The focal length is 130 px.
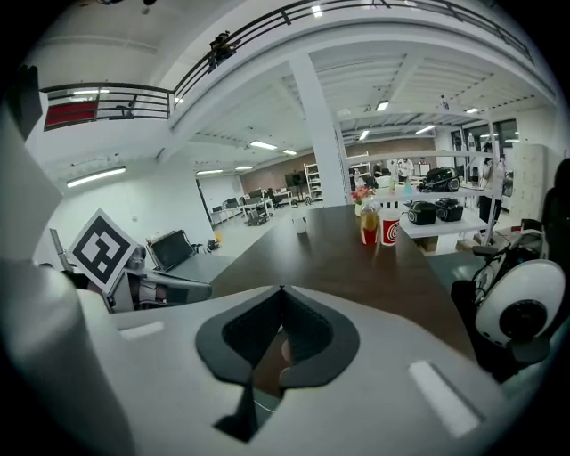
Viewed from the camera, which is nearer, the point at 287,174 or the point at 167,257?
the point at 167,257

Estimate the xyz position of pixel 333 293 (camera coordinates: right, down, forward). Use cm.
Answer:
(13.4, 18.7, 33.3)

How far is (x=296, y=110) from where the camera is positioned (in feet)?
6.84

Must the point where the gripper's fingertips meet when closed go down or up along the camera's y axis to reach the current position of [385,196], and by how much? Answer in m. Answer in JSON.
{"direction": "up", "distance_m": 0.337}

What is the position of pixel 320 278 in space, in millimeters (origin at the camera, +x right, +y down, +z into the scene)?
(113, 169, 403)

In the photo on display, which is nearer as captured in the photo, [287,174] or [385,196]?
[385,196]

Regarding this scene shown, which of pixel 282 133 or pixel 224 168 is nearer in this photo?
pixel 282 133

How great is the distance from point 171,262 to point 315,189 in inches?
219.22

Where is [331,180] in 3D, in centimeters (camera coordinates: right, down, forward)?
(43.7, -41.3, 117.4)

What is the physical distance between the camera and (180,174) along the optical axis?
3.04 meters

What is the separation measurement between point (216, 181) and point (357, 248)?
5780 millimetres

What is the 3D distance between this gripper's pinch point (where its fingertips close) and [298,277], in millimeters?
351

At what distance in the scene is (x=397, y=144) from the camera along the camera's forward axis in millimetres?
3612

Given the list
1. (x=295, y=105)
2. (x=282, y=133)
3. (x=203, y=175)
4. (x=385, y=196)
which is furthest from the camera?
(x=203, y=175)

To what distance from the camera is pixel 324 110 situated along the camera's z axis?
953mm

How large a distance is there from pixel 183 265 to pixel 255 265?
9.042ft

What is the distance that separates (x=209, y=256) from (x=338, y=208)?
8.674ft

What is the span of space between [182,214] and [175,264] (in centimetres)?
138.6

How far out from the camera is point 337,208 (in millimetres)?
1036

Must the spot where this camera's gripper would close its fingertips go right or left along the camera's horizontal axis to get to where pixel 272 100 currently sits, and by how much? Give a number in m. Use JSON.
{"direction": "left", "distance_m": 0.210}

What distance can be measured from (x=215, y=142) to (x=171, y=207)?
1967 millimetres

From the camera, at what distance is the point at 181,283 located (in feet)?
0.47

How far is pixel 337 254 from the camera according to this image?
49.7 centimetres

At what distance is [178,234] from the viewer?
256.2cm

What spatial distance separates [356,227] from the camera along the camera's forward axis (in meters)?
0.66

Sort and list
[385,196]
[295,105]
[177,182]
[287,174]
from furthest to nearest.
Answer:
[287,174] → [177,182] → [295,105] → [385,196]

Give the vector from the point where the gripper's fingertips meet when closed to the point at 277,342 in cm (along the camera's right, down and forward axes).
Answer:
(-0.9, 20.5, 13.4)
